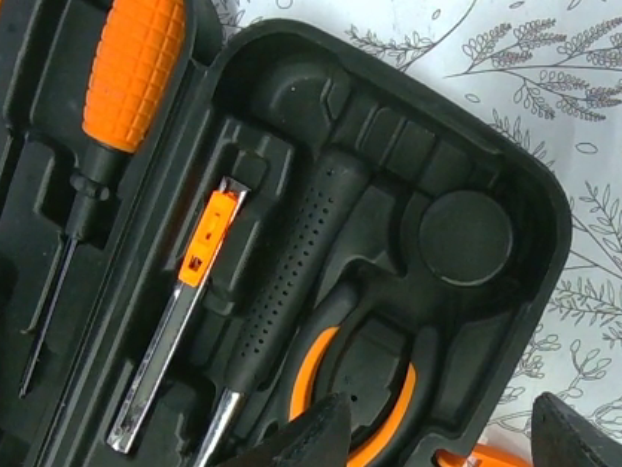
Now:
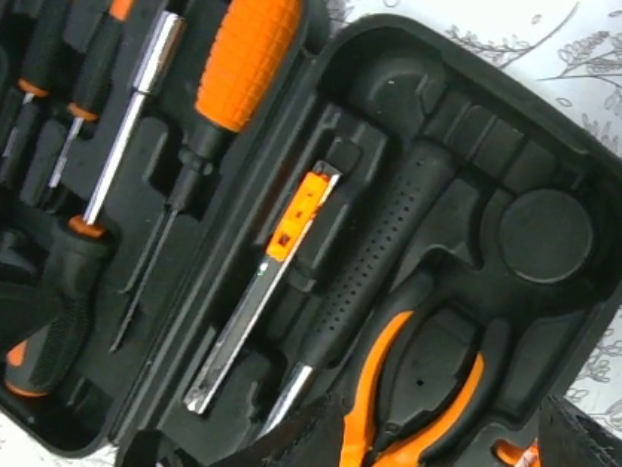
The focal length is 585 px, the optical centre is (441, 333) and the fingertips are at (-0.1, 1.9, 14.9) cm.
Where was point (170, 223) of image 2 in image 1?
[70, 255]
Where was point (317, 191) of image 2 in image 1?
[225, 209]
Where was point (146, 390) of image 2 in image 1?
[63, 434]
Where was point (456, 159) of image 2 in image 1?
[368, 166]
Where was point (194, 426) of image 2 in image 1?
[121, 466]
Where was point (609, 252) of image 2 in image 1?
[531, 248]
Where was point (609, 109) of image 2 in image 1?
[518, 103]
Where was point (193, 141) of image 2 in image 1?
[85, 165]
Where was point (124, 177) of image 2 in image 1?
[12, 209]
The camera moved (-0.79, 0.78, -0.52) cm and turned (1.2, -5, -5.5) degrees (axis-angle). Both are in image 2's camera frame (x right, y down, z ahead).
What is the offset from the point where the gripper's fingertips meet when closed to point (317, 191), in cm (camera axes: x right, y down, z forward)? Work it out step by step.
Same point in image 1: (225, 209)
Lens distortion: small
With the camera's turn undone = (225, 209) rotated by (-1.2, 5, 5.5) degrees = (294, 208)
Disparity in x = 294 - 317 = -23 px
Pixels from centre = 294 - 441 = -147 px
Depth = (focal length × move right - pixels from centre × move ahead) / disparity = (585 × (-0.79) - (-147) × (-0.52)) / (-23) = (-462.15 - 76.44) / (-23) = -538.59 / (-23) = 23.4 cm
Right of the camera = (x - centre x) × depth / focal length = (317 - 441) × 23.4 / 585 = -5.0 cm
Down from the camera = (y - centre y) × depth / focal length = (191 - 333) × 23.4 / 585 = -5.7 cm
Offset = (right, down, depth) - fingertips = (-5.0, -5.7, 23.4) - (-0.1, 1.9, 14.9) = (-4.9, -7.6, 8.5) cm
Would the fingertips close on that exact spot? no
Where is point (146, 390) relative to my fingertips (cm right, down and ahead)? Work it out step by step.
Same point in image 1: (63, 434)
Lens distortion: small, but there's too little parallax to triangulate reliably
Estimated depth ≈ 25.8 cm
Right of the camera = (x - centre x) × depth / focal length = (146 - 441) × 25.8 / 585 = -13.0 cm
Down from the camera = (y - centre y) × depth / focal length = (390 - 333) × 25.8 / 585 = 2.5 cm
Offset = (right, down, depth) - fingertips = (-13.0, 2.5, 25.8) - (-0.1, 1.9, 14.9) = (-12.9, 0.6, 10.9) cm
Would the fingertips close on that exact spot? no
